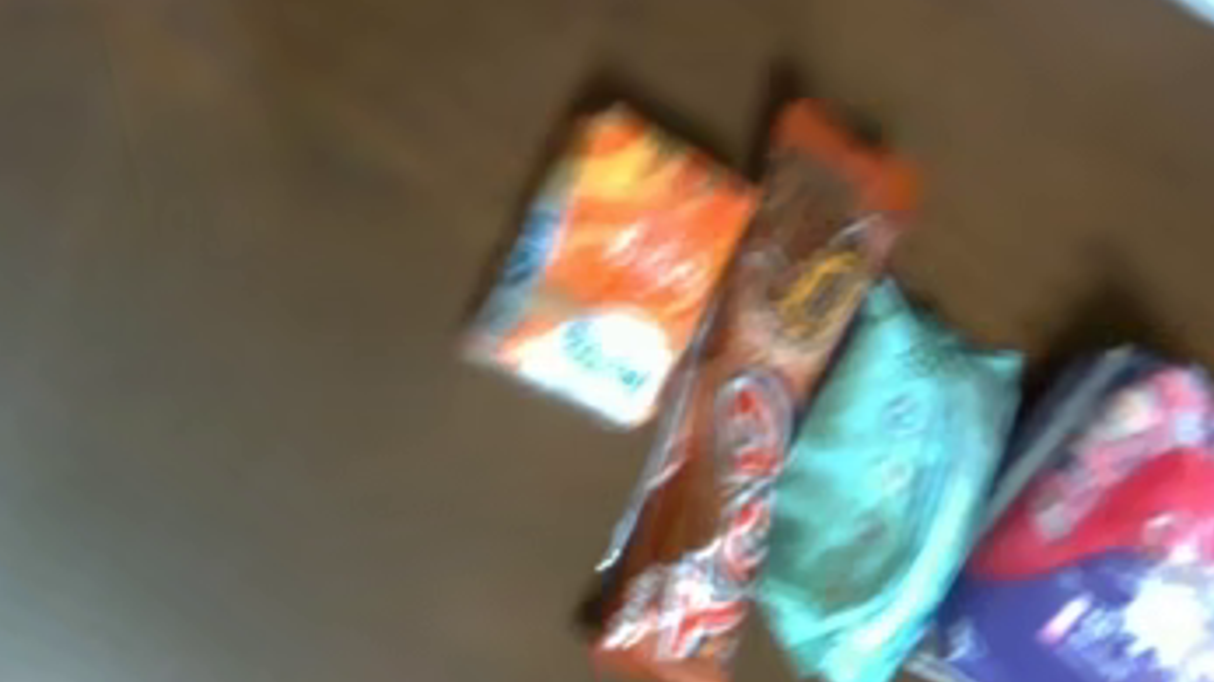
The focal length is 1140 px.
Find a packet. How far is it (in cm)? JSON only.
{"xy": [680, 564], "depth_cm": 33.7}
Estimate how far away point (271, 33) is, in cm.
29.3
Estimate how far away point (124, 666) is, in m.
0.31
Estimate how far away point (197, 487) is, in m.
0.31
